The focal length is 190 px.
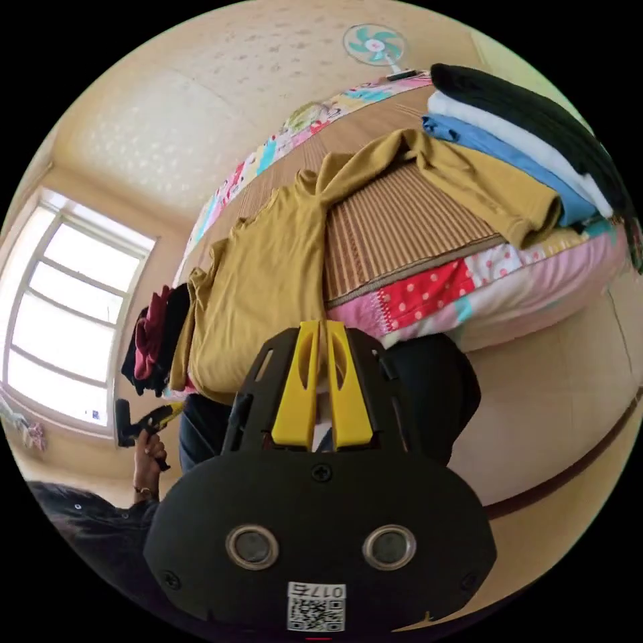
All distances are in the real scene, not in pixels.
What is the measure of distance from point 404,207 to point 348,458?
0.37m

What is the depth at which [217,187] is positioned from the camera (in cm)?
156.3

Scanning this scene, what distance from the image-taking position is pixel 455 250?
0.21 m

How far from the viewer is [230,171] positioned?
143.3 centimetres

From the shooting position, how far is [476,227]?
197 mm

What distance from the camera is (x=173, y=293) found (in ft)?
2.59

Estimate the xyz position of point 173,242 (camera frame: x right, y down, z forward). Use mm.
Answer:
(-1871, -1088, 1799)

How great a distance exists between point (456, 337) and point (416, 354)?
0.10m

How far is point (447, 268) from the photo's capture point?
0.22 m

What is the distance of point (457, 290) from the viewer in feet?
0.70

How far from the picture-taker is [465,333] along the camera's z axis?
26.1 centimetres

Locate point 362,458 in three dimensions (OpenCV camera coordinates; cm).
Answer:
(1.2, 3.9, 4.8)

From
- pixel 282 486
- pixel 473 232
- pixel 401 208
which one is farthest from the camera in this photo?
pixel 401 208

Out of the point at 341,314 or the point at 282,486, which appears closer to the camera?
the point at 282,486

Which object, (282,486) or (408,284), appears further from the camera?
(408,284)

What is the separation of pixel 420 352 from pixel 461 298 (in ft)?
0.32

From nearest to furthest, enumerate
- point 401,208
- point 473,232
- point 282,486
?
point 282,486, point 473,232, point 401,208

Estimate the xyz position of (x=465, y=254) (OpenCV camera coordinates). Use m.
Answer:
(0.200, -0.101, 0.203)

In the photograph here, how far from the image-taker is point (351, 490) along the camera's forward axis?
0.133 ft

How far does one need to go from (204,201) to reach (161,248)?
0.78m

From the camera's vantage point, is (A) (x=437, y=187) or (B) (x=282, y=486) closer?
(B) (x=282, y=486)

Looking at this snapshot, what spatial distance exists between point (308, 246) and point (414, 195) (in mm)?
227

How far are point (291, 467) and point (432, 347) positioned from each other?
0.874ft
